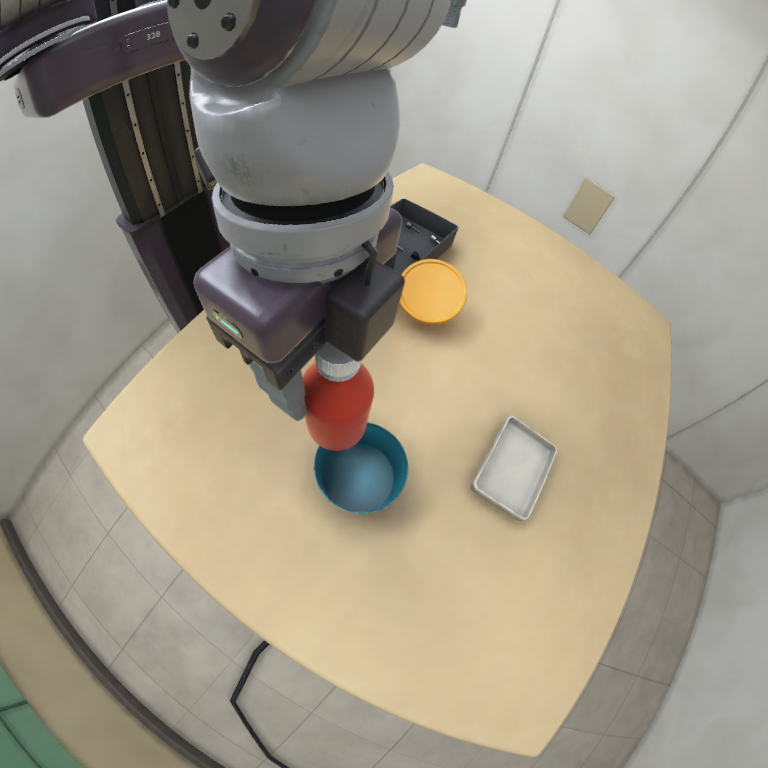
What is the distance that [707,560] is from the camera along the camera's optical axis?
3.813 ft

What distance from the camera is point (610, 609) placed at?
334 mm

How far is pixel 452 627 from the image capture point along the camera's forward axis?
0.318 meters

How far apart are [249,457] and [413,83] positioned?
1421 mm

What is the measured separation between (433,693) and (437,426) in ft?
1.151

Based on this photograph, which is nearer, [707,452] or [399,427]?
[399,427]

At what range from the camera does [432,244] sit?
59.9 cm

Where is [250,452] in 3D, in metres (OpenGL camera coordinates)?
(-0.165, -0.084, -0.385)

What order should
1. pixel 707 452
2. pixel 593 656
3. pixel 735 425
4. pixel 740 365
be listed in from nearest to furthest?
pixel 593 656
pixel 740 365
pixel 735 425
pixel 707 452

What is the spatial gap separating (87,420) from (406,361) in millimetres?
1564

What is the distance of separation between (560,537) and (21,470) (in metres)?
1.976

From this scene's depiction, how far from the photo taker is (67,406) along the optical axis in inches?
40.67

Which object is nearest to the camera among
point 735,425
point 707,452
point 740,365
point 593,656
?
point 593,656

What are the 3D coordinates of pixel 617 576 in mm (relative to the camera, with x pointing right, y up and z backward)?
(351, -289, -359)

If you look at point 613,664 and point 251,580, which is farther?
point 613,664

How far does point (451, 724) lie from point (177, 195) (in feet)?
3.185

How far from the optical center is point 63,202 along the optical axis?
612 mm

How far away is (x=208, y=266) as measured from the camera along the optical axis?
0.117 metres

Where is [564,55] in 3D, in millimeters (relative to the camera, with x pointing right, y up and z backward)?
(576, 1048, -580)

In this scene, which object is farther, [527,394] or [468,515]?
[527,394]

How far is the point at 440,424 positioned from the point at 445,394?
4.6cm

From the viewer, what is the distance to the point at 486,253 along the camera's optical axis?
0.619 m

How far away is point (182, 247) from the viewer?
603 mm
